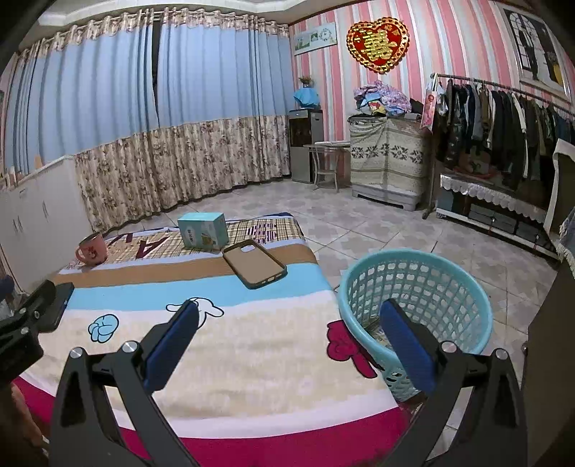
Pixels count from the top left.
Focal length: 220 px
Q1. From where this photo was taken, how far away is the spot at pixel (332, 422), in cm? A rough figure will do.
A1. 15

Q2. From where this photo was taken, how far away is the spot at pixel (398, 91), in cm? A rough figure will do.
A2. 164

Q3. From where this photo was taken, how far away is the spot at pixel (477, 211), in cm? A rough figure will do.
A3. 140

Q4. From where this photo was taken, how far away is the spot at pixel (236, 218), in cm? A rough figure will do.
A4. 193

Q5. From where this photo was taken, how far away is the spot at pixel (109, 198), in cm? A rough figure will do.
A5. 176

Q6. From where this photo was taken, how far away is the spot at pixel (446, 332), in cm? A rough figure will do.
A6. 31

